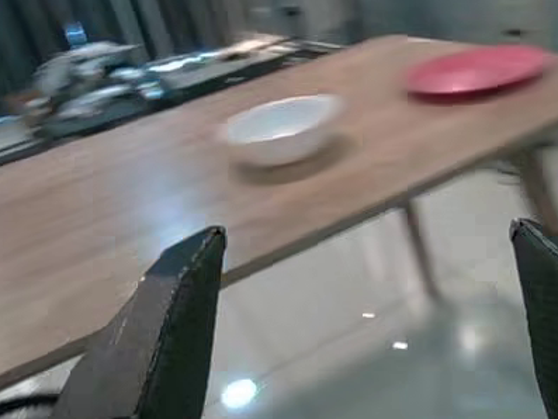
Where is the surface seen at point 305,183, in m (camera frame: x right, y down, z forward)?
(0.027, -0.027, 0.578)

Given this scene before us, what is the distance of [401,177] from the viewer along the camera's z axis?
53.1 cm

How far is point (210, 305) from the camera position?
100mm

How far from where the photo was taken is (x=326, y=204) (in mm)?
521

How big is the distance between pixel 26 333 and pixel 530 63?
0.66 metres

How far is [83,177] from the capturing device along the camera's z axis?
837 millimetres

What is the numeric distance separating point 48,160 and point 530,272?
95.9 cm

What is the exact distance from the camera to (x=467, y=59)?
2.680 ft

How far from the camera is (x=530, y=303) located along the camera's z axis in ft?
0.34

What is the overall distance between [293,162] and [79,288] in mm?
252

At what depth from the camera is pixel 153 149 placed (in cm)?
86.5

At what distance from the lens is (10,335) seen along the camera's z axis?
471 mm

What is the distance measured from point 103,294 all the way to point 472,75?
0.55 m

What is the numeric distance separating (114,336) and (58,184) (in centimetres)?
82.1

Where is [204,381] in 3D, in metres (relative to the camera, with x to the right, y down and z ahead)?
(-0.012, 0.027, 0.093)

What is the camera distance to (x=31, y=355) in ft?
1.43

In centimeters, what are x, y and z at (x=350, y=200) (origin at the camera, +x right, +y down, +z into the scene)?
(6.5, -0.9, 51.7)
